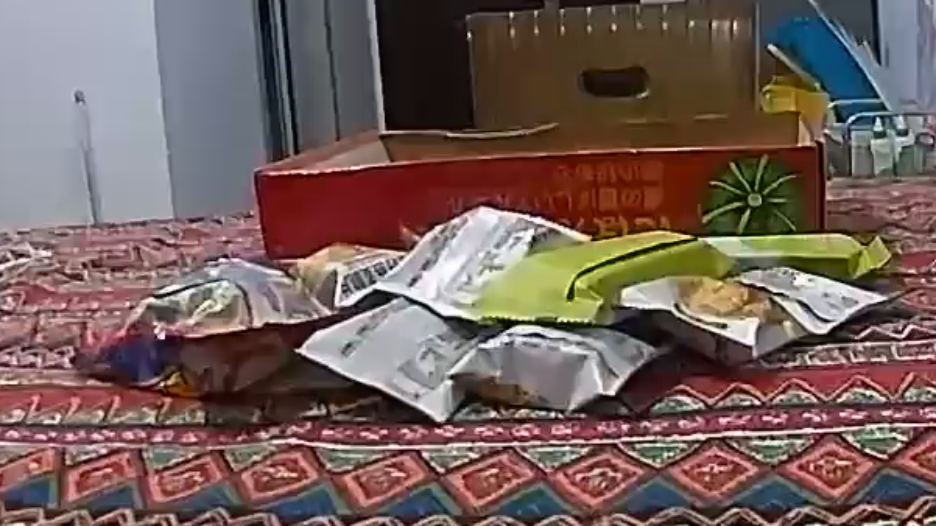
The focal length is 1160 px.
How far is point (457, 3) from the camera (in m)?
4.949
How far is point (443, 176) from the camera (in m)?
0.630
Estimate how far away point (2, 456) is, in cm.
41.0
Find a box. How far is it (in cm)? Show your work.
Location: (729, 175)
Edges: (257, 198), (822, 169)
Size in the image = sqrt((822 - 257)**2 + (198 - 169)**2) = 566 px
Actual size ~ 31.6 cm
Depth = focal length * actual size / size in the image = 1160 * 31.6 / 566 = 64.8 cm
